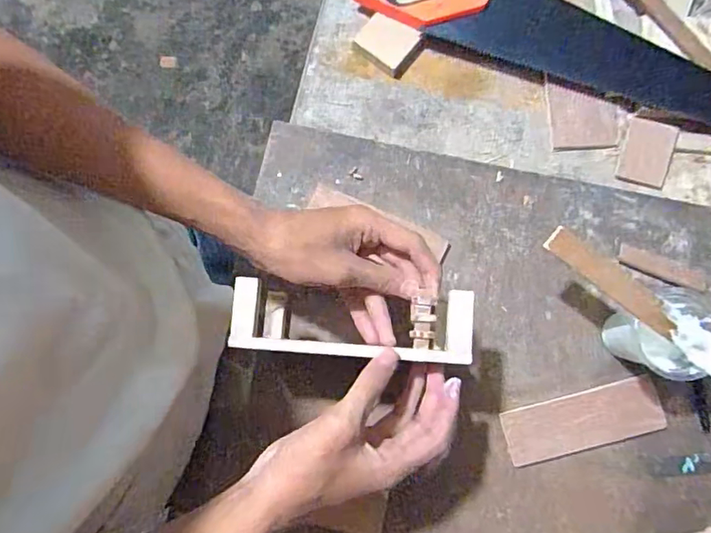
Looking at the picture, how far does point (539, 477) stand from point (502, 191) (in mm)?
279

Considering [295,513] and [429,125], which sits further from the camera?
[429,125]

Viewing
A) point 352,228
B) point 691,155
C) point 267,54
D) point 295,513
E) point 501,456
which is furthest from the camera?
point 267,54

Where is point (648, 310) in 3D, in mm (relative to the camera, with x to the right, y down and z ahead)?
(233, 35, 409)

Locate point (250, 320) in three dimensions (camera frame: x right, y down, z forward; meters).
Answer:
(-0.080, 0.041, 0.395)

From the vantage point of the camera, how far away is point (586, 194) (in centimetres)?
52.4

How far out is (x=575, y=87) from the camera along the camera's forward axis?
587mm

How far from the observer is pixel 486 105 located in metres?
0.601

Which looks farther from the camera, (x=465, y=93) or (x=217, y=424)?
(x=465, y=93)

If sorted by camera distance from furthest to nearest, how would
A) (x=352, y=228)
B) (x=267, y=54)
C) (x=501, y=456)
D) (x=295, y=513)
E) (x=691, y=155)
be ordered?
(x=267, y=54)
(x=691, y=155)
(x=501, y=456)
(x=352, y=228)
(x=295, y=513)

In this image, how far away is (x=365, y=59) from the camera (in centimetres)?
61.1

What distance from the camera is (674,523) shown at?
475 millimetres

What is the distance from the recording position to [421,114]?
60.0cm

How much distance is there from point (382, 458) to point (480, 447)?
0.174 meters

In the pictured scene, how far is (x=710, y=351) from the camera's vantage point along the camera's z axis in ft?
1.318

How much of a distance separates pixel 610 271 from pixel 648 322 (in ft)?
0.160

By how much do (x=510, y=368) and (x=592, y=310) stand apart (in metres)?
0.100

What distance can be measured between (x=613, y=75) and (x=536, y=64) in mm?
84

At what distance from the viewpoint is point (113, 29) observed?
1.618m

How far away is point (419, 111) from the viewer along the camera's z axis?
0.601 meters

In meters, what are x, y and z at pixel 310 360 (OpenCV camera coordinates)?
(-0.046, 0.095, 0.522)

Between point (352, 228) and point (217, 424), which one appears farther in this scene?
point (217, 424)

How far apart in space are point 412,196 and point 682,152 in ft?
1.023
